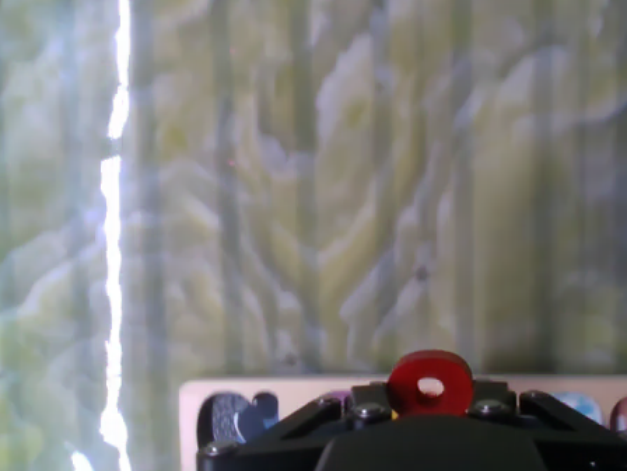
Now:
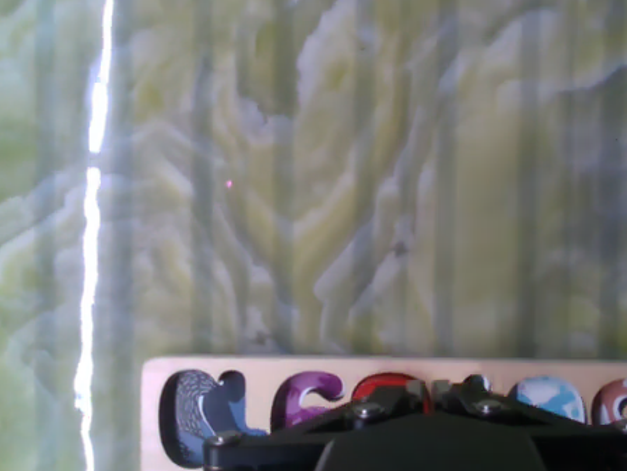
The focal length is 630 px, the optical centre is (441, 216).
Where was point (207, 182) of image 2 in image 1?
[234, 216]
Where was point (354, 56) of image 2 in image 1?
[372, 90]
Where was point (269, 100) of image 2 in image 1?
[291, 137]
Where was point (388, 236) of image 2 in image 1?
[409, 262]
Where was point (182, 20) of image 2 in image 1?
[202, 58]
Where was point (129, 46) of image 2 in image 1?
[151, 90]
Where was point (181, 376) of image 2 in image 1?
[216, 397]
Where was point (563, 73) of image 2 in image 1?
[577, 103]
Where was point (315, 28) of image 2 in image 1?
[333, 63]
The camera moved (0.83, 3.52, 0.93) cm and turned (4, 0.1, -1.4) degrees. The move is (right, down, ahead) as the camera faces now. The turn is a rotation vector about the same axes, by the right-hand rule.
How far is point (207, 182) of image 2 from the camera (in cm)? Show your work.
In image 1: (234, 216)
Lens distortion: small
With the camera's turn undone = (234, 216) rotated by (-4, -0.1, 1.4) degrees = (232, 255)
Parallax in y = 255 − 182 = 73 px
Pixels from centre = 255 − 216 = 39 px
Depth = (focal length × move down − pixels from centre × move ahead) / parallax = (630 × 3.52 − 39 × 0.93) / 73 = (2217.6 − 36.27) / 73 = 2181.33 / 73 = 29.9 cm
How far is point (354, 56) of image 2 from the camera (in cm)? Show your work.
In image 1: (372, 90)
Lens distortion: small
With the camera's turn undone = (372, 90) rotated by (-4, -0.1, 1.4) degrees = (374, 134)
Parallax in y = 134 − 56 = 78 px
Pixels from centre = 134 − 216 = -82 px
Depth = (focal length × move down − pixels from centre × move ahead) / parallax = (630 × 3.52 − (-82) × 0.93) / 78 = (2217.6 − (-76.26)) / 78 = 2293.86 / 78 = 29.4 cm
